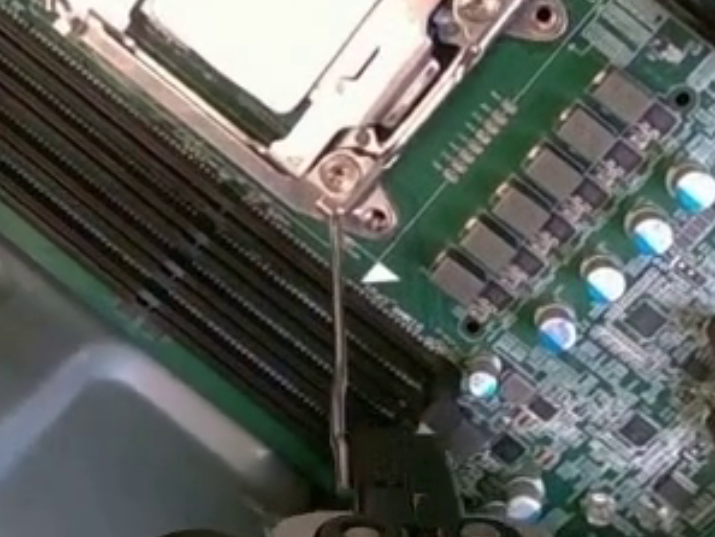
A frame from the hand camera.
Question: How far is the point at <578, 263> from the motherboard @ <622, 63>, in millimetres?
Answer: 43

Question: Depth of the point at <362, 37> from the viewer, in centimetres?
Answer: 18.8

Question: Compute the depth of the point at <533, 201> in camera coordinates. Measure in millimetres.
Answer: 196

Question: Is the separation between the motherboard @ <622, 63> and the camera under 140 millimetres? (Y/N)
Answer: N

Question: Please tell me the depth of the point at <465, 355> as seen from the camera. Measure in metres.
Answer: 0.217

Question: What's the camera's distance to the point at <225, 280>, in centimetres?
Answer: 21.9

